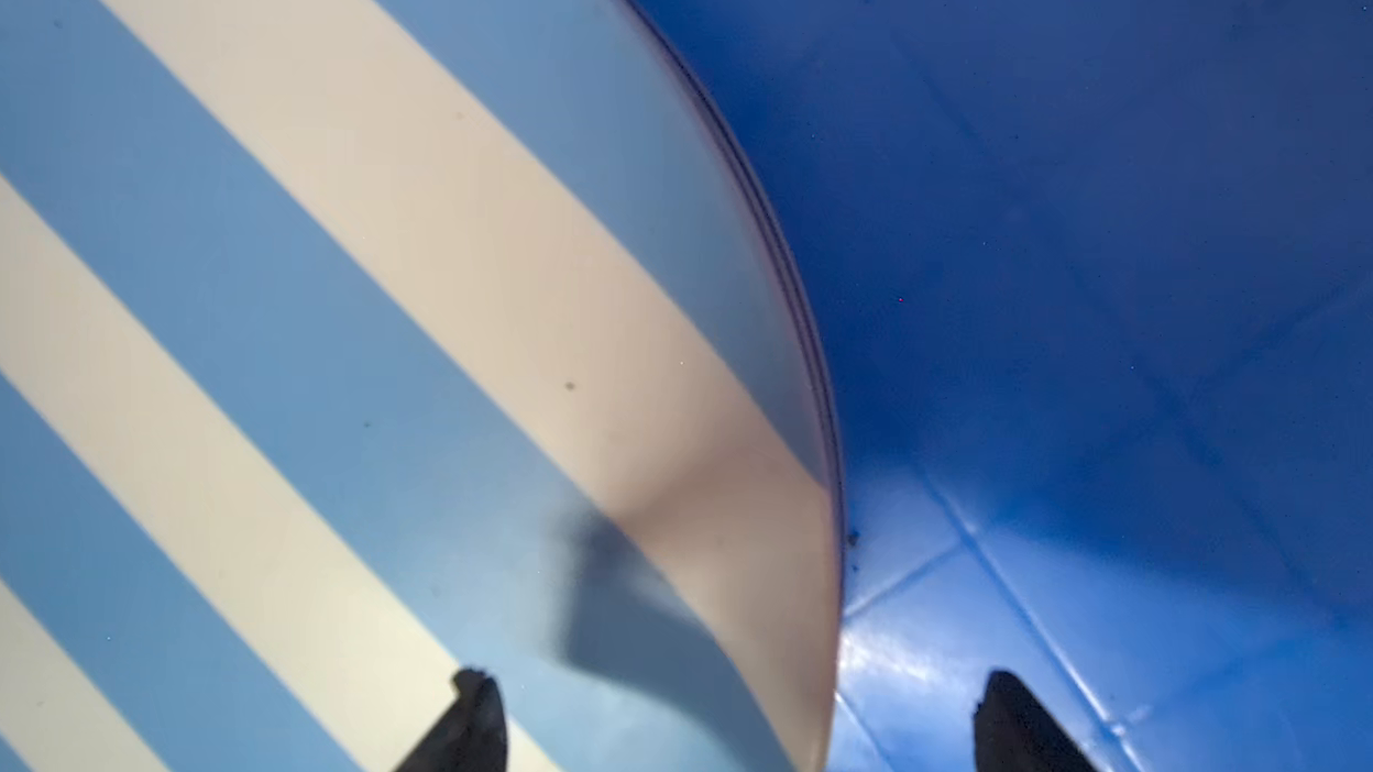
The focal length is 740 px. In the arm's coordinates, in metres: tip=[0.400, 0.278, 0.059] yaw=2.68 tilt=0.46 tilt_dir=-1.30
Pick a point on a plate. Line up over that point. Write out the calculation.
Plate: pixel (243, 265)
Spot straight below the gripper: (735, 716)
Error right in the picture ≈ -0.072 m
Error up in the picture ≈ 0.052 m
Picture right, in the arm's axes = (cos(yaw), sin(yaw)) = (cos(2.68), sin(2.68)) = (-0.895, 0.445)
Picture up, in the arm's axes = (-sin(yaw), cos(yaw)) = (-0.445, -0.895)
Move = error right × picture right + error up × picture up = -0.072 × (-0.895, 0.445) + 0.052 × (-0.445, -0.895) = (0.041, -0.079) m
New position = tip + move = (0.400, 0.278) + (0.041, -0.079) = (0.441, 0.199) m
Length of the move = √(0.041² + (-0.079)²) = 0.089 m
Lined up to begin with (within 0.02 m)? 0.089 ≥ 0.02, so no
